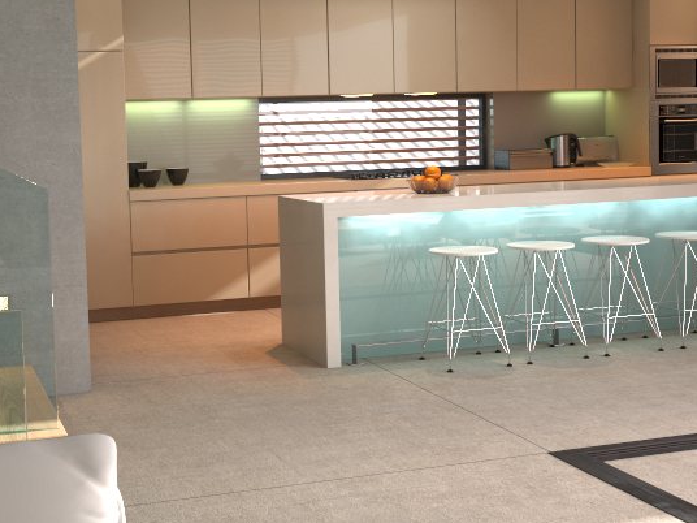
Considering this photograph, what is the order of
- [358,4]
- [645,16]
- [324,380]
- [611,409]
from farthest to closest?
[645,16], [358,4], [324,380], [611,409]

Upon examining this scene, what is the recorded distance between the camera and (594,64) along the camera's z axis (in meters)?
9.31

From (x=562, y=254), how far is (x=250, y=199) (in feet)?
7.68

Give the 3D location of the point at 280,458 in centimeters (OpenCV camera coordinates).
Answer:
(-28, 79, 464)

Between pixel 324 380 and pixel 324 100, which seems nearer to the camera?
pixel 324 380

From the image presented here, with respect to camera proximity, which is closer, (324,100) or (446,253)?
(446,253)

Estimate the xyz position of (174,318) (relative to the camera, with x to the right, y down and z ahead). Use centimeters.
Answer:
(-121, 39, 799)

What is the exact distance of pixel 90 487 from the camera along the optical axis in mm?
1735

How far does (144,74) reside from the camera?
315 inches

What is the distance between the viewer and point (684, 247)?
7.24m

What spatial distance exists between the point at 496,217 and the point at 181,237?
2.38 m

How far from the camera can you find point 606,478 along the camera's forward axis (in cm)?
435

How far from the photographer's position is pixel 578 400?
18.1ft

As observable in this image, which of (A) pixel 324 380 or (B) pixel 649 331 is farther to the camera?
(B) pixel 649 331

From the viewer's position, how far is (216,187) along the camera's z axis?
26.4 ft

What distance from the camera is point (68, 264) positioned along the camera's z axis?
5715 mm

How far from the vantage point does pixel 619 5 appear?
30.6 ft

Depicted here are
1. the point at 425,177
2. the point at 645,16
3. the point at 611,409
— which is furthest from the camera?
the point at 645,16

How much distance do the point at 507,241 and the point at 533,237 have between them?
17 cm

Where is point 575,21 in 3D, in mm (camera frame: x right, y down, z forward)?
(1801, -1913, 9219)

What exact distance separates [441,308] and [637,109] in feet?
11.8

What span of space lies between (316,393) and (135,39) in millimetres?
3414

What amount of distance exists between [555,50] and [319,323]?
3.89m
